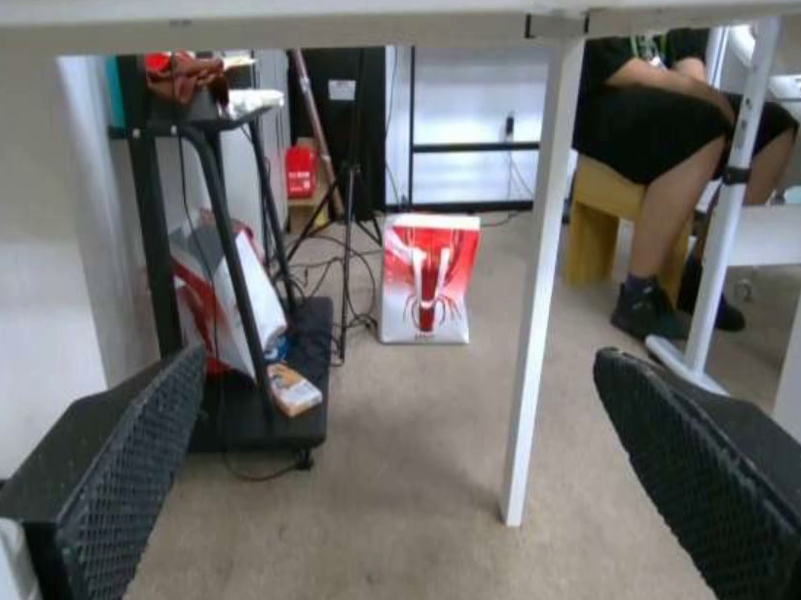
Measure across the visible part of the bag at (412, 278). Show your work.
True size ≈ 27.0 cm
Edge pixels: (382, 277), (468, 281)
Size in the image = √((468 - 382)² + (281 - 277)²) = 86 px
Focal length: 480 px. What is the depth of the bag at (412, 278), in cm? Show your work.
Depth = focal length · true size / size in the image = 480 · 27.0 / 86 = 150.7 cm
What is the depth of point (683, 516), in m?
0.092
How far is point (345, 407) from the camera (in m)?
1.291
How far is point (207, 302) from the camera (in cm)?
109.1
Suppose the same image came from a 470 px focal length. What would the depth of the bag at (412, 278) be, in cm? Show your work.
Depth = focal length · true size / size in the image = 470 · 27.0 / 86 = 147.6 cm
